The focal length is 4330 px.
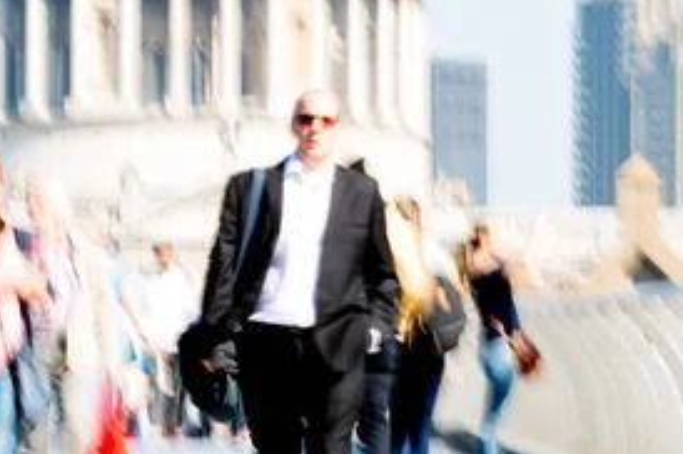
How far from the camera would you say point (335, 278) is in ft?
47.2

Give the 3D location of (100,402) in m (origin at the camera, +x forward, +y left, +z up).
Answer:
(21.08, 1.17, -0.86)

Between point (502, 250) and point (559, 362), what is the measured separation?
15.1 ft

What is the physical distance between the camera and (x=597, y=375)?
24295 millimetres

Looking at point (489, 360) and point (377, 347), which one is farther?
point (489, 360)

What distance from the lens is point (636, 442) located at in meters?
22.6

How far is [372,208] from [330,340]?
1.59ft

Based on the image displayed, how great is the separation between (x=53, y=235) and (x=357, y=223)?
4.71 meters

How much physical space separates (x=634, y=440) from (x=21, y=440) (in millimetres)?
4717

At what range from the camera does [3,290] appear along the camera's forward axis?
1589cm

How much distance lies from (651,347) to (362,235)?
21.8 feet

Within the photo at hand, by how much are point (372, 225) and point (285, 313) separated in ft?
1.51

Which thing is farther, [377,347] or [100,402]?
[100,402]

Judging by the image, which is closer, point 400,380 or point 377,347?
point 377,347

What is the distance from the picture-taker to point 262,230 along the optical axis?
14389 mm

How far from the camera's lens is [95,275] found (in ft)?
70.3

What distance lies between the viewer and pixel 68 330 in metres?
20.0

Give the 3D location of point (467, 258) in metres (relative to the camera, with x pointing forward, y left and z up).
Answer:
(22.82, -0.66, -0.16)

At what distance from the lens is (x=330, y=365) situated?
1440cm

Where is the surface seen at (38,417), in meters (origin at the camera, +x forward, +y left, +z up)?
(17.33, 1.21, -0.76)

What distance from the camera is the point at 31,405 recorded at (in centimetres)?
1664
